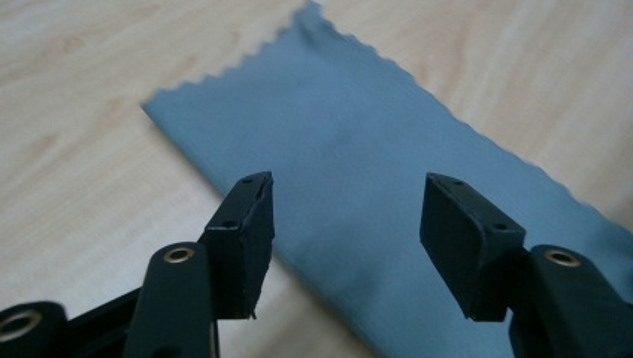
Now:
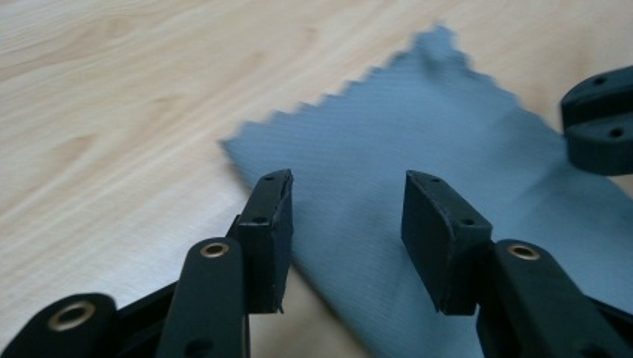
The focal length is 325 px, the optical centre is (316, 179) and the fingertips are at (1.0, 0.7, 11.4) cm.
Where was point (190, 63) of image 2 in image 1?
[134, 70]
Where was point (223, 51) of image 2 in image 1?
[161, 58]
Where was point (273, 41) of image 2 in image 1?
[203, 46]
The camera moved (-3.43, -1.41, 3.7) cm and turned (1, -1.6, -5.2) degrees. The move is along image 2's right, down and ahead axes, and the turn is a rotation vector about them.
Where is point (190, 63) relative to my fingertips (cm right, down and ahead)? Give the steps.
Same point in image 1: (134, 70)
Lens distortion: small
Corrected for the turn = (134, 70) rotated by (-1, 1.6, 5.2) degrees = (157, 63)
Shift in x = 157 - 190 = -33 px
Pixels from centre = 157 - 316 = -159 px
Depth = (focal length * move right - pixels from centre * move ahead) / shift = (325 * (-3.43) - (-159) * 3.7) / (-33) = (-1114.75 - (-588.3)) / (-33) = -526.45 / (-33) = 16.0 cm
Right of the camera = (x - centre x) * depth / focal length = (190 - 316) * 16.0 / 325 = -6.2 cm
Down from the camera = (y - centre y) * depth / focal length = (63 - 179) * 16.0 / 325 = -5.7 cm
Offset = (right, down, depth) - fingertips = (-6.2, -5.7, 16.0) - (1.0, 0.7, 11.4) = (-7.2, -6.4, 4.6) cm
Between the fingers? no
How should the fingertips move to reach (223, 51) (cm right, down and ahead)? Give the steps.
Same point in image 1: (161, 58)
Lens distortion: small
Corrected for the turn = (161, 58) rotated by (-1, 1.6, 5.2) degrees = (184, 53)
Shift in x = 184 - 223 = -39 px
Pixels from centre = 184 - 316 = -132 px
Depth = (focal length * move right - pixels from centre * move ahead) / shift = (325 * (-3.43) - (-132) * 3.7) / (-39) = (-1114.75 - (-488.4)) / (-39) = -626.35 / (-39) = 16.1 cm
Right of the camera = (x - centre x) * depth / focal length = (223 - 316) * 16.1 / 325 = -4.6 cm
Down from the camera = (y - centre y) * depth / focal length = (51 - 179) * 16.1 / 325 = -6.3 cm
Offset = (right, down, depth) - fingertips = (-4.6, -6.3, 16.1) - (1.0, 0.7, 11.4) = (-5.6, -7.0, 4.7) cm
Between the fingers? no
